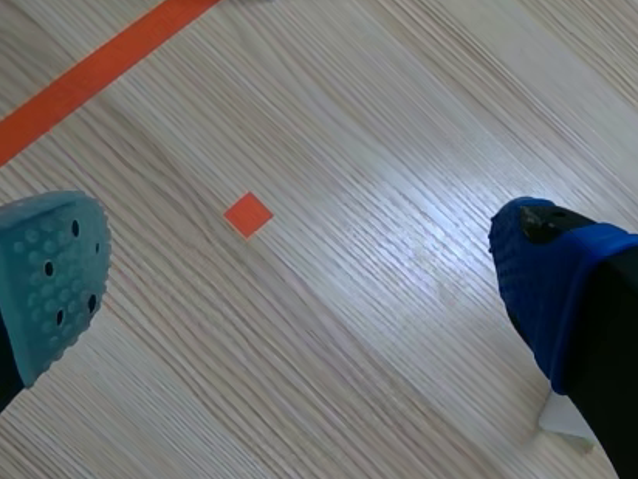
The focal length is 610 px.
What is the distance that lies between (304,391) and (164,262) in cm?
10.0

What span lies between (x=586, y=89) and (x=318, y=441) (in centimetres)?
29.1

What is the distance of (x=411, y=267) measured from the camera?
353 mm

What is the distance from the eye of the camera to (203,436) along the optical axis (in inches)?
12.30

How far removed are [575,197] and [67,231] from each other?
1.142 feet

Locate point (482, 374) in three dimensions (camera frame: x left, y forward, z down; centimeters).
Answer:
(-9.4, 34.7, 7.7)

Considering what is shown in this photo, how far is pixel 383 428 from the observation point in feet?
1.083

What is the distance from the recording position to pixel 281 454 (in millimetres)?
317

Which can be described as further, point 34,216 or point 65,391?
point 65,391

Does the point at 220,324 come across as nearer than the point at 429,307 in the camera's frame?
Yes

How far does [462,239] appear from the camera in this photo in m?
0.362

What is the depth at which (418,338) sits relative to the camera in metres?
0.345

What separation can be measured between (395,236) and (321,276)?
2.00 inches

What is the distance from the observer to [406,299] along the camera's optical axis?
348mm

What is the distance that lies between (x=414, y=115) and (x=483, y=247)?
0.092m

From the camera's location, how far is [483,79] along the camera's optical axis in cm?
38.9

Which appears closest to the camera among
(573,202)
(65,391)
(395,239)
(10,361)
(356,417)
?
(10,361)

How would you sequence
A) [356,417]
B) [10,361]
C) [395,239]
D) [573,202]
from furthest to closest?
[573,202] > [395,239] > [356,417] > [10,361]

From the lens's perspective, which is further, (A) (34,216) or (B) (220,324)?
(B) (220,324)

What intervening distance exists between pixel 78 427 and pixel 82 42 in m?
0.205

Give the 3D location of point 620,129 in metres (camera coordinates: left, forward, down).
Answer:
(-0.209, 0.403, -0.076)

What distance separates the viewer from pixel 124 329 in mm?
316

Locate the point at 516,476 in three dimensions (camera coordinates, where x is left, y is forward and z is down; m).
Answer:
(-0.110, 0.339, 0.132)
